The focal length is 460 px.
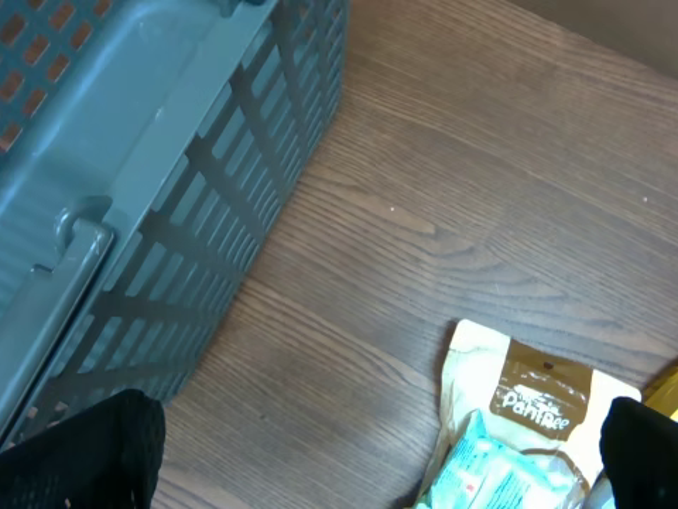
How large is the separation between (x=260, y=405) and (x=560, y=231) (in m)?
0.309

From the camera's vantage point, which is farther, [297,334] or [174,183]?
[297,334]

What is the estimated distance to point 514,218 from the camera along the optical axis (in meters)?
0.414

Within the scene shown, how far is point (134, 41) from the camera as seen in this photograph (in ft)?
1.481

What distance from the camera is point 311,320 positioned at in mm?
408

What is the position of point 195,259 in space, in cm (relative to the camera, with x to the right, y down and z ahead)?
(-7.7, 0.3, 25.4)

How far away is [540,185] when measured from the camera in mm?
419

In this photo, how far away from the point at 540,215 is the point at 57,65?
1.477 feet

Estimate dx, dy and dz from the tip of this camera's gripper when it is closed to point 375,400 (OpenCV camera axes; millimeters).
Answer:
(24, 91, 295)

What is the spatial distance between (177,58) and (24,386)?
373 mm

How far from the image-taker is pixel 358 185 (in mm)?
431

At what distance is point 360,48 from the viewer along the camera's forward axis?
1.512 ft

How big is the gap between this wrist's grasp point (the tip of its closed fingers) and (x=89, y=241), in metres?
0.116

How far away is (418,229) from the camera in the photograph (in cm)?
41.8

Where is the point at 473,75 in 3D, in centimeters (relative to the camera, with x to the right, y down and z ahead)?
(13.5, -17.8, 44.7)

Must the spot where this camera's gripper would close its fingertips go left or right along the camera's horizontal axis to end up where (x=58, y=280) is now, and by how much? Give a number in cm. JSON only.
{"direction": "left", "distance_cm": 9.9}

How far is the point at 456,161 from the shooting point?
43.0 centimetres

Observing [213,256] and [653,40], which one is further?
[653,40]

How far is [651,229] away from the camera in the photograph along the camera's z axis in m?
0.402

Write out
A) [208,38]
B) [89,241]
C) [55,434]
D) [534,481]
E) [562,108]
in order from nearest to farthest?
[55,434] → [89,241] → [208,38] → [534,481] → [562,108]

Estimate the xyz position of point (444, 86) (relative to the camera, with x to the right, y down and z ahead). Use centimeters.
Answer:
(10.5, -16.6, 44.7)

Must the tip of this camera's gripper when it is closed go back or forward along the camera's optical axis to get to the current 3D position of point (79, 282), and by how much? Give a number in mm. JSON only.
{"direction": "forward", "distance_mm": 65}

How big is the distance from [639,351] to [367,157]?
0.301 metres

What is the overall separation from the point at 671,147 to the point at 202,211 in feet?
1.439

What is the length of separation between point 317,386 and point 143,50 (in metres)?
0.353

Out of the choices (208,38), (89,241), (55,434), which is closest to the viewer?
(55,434)

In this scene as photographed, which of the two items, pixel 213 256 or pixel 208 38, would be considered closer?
pixel 208 38
